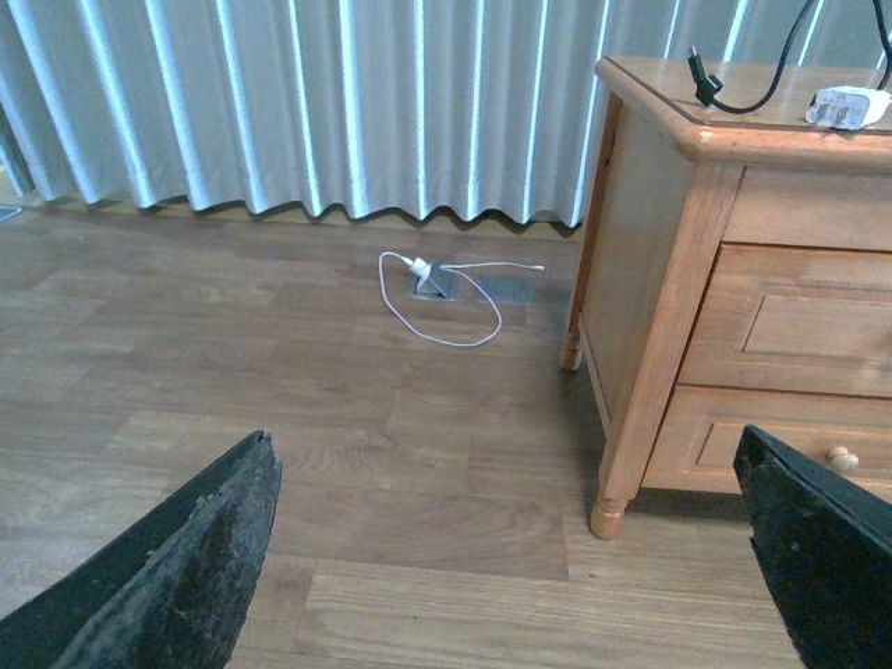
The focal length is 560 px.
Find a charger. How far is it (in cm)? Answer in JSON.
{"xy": [846, 106], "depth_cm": 38.6}
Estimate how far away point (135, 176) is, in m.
1.449
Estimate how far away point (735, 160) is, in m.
0.406
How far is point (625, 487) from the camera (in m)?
0.639
